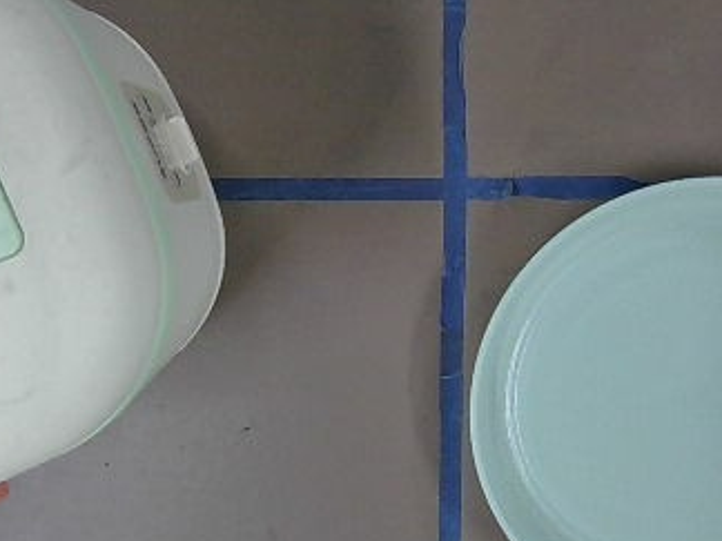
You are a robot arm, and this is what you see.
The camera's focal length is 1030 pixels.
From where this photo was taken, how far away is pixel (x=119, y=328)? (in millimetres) Approximately 293 millimetres.
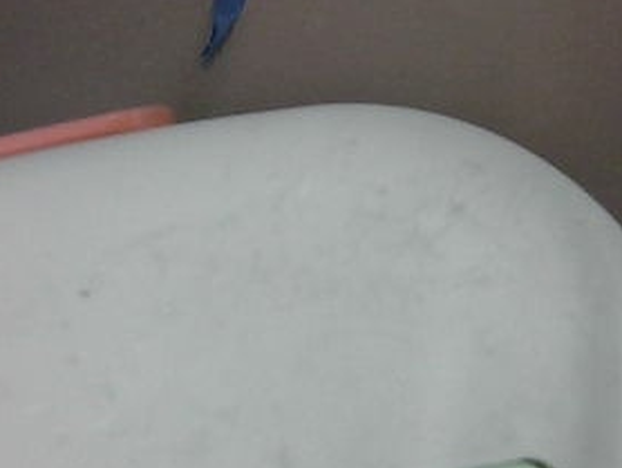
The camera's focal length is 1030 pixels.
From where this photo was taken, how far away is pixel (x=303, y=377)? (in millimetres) Approximately 170 millimetres.
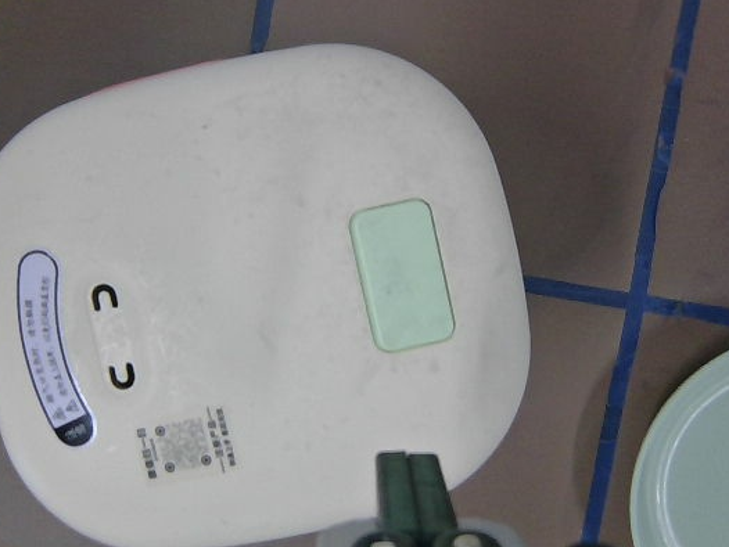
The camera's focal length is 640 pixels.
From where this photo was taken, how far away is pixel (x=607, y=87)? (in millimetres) Approximately 371 millimetres.
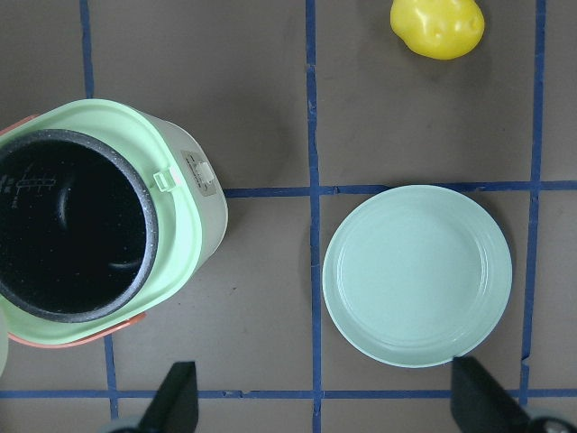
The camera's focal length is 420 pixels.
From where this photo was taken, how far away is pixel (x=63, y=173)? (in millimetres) Approximately 398 millimetres.
